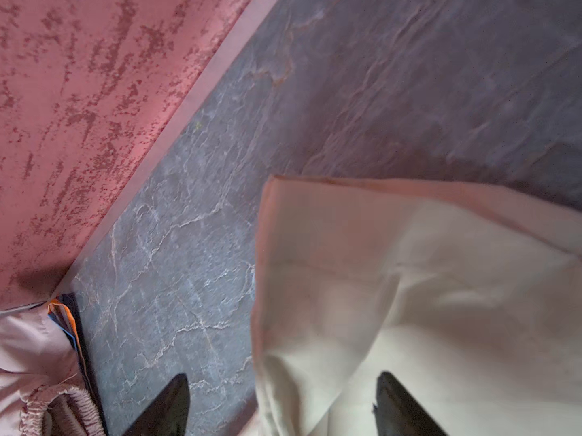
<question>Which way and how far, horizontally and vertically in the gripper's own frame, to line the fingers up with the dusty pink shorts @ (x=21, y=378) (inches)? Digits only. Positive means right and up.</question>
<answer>[-13, -9]</answer>
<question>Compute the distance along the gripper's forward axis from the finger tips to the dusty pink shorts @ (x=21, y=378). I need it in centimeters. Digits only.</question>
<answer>17</answer>
